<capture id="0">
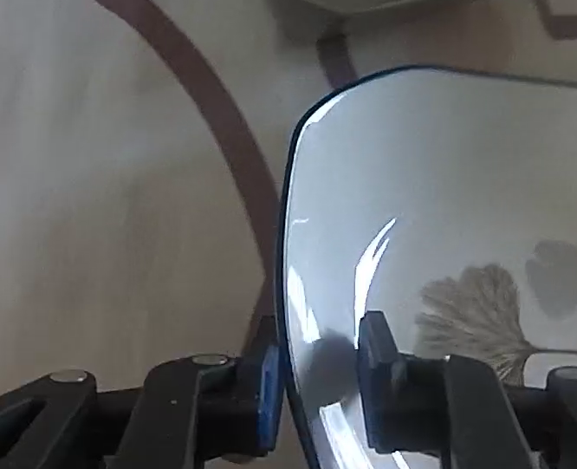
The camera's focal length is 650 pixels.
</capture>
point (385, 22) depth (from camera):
23.3 cm
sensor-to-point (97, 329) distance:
19.2 cm
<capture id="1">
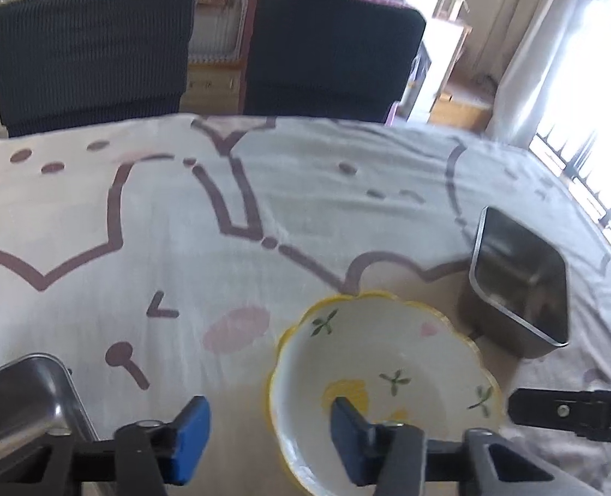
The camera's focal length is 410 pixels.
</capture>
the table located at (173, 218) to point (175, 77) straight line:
56.3 cm
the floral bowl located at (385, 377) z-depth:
26.5 cm
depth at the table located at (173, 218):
33.4 cm
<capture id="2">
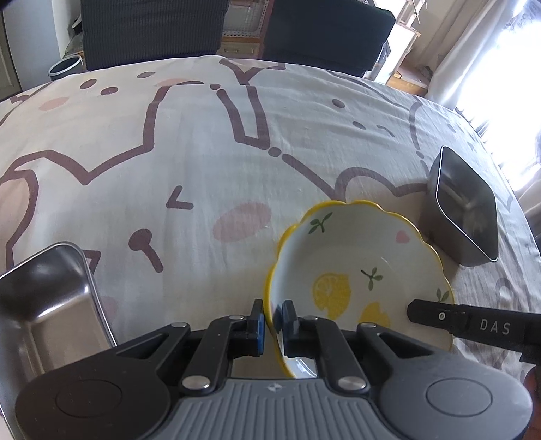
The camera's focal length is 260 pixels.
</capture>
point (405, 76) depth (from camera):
202.4 cm
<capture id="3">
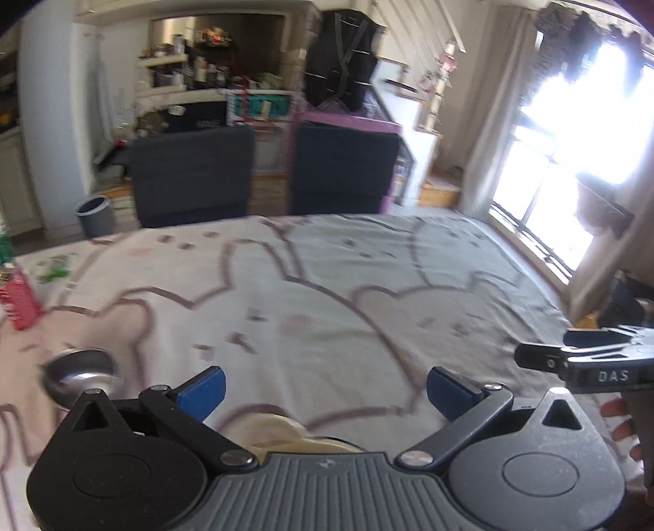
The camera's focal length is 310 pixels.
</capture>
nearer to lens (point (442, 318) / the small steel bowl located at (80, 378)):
the small steel bowl located at (80, 378)
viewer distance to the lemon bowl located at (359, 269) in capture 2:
19.4 cm
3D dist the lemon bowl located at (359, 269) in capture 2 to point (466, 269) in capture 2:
17.1 cm
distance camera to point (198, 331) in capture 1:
26.7 cm
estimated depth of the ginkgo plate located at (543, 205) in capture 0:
19.9 cm
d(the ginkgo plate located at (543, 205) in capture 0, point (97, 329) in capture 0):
14.6 cm
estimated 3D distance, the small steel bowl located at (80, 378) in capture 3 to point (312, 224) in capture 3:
50.1 cm
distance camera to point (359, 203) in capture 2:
18.8 cm
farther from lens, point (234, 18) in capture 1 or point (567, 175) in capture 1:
point (567, 175) in capture 1
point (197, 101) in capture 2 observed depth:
27.7 cm
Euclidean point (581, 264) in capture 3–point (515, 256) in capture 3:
67.0 cm
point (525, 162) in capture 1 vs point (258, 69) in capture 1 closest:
point (525, 162) in capture 1
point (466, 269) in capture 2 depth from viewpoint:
24.6 cm
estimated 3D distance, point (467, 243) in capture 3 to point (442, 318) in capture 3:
30.2 cm
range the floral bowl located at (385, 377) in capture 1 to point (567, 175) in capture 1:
286.6 cm
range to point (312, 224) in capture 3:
61.1 cm
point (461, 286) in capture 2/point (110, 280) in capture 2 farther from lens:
point (461, 286) in capture 2
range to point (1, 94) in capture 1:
58.1 cm
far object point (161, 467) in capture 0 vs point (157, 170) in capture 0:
point (157, 170) in capture 0
